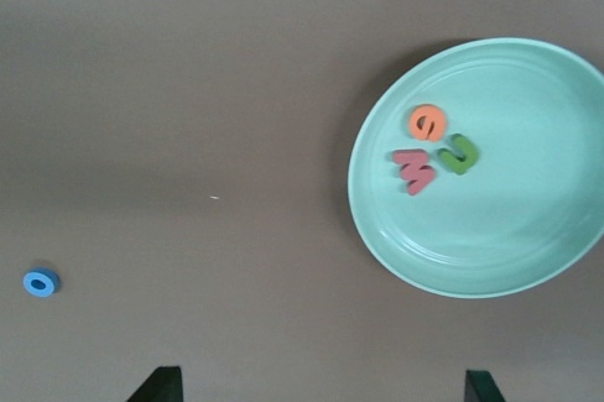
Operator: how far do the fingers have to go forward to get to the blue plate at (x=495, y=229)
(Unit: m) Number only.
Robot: 0.22
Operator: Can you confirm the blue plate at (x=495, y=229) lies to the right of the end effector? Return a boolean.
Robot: True
